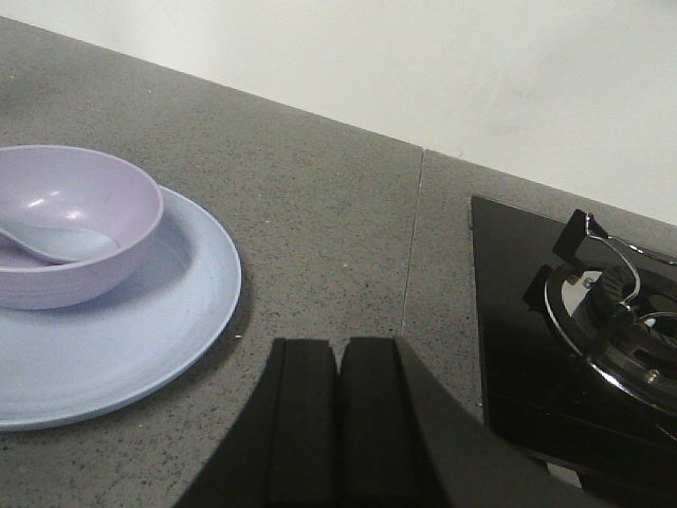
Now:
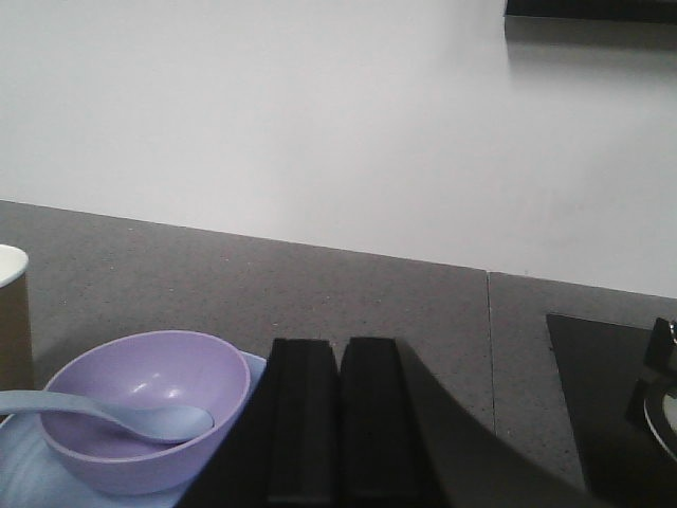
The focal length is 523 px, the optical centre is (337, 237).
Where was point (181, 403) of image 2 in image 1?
[83, 226]
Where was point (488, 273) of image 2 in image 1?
[424, 150]
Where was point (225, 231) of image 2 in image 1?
[150, 60]
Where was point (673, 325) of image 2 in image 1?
[589, 217]
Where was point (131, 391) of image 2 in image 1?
[25, 205]
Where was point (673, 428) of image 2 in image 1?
[567, 309]
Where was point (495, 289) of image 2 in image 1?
[428, 166]
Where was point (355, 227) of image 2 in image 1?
[297, 80]
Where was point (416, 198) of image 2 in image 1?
[366, 58]
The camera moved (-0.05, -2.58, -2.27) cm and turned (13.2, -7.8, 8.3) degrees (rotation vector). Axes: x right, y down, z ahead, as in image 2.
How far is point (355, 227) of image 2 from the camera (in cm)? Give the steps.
In image 1: (297, 80)
Lens distortion: small
With the camera's turn undone = (297, 80) rotated by (-13.2, 7.8, -8.3) degrees = (356, 207)
Disparity in y = 207 − 227 = -20 px
Pixels from centre = 207 − 237 = -30 px
Depth = (focal length × move down − pixels from centre × move ahead) / disparity = (523 × (-2.58) − (-30) × (-2.27)) / (-20) = (-1349.34 − 68.1) / (-20) = -1417.44 / (-20) = 70.9 cm
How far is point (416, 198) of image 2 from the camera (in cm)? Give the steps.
In image 1: (366, 58)
Lens distortion: small
With the camera's turn undone = (366, 58) rotated by (-13.2, 7.8, -8.3) degrees = (418, 176)
Disparity in y = 176 − 198 = -22 px
Pixels from centre = 176 − 237 = -61 px
Depth = (focal length × move down − pixels from centre × move ahead) / disparity = (523 × (-2.58) − (-61) × (-2.27)) / (-22) = (-1349.34 − 138.47) / (-22) = -1487.81 / (-22) = 67.6 cm
